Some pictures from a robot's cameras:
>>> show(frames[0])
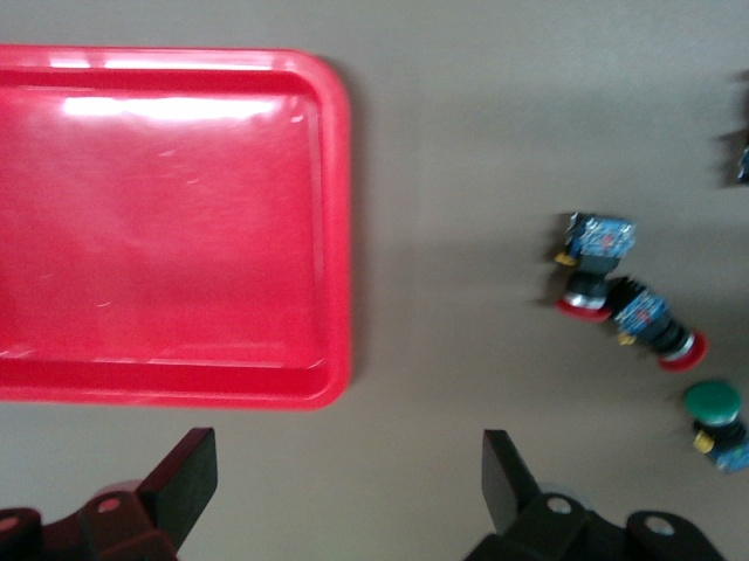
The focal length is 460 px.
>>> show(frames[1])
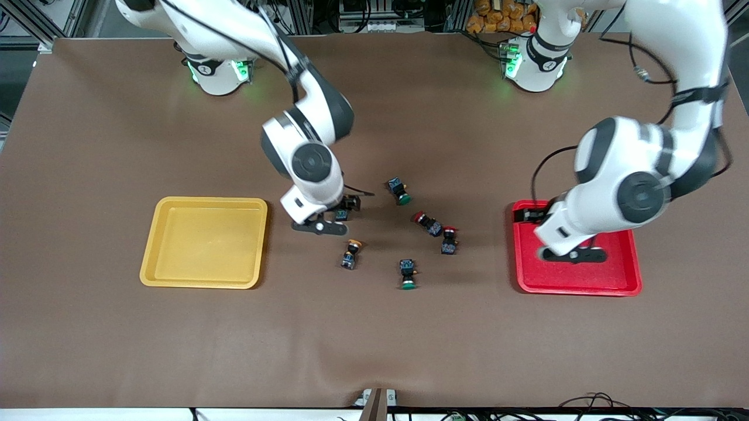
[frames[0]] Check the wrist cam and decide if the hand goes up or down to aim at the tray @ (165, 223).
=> In the picture, up.
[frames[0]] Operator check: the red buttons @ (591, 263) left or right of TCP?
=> Right!
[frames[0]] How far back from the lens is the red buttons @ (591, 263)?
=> About 32.2cm from the camera.
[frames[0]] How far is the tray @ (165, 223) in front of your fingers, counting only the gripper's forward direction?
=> 18.6cm forward.
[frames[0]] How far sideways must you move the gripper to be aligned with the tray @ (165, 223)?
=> It comes to 15.1cm to the left.
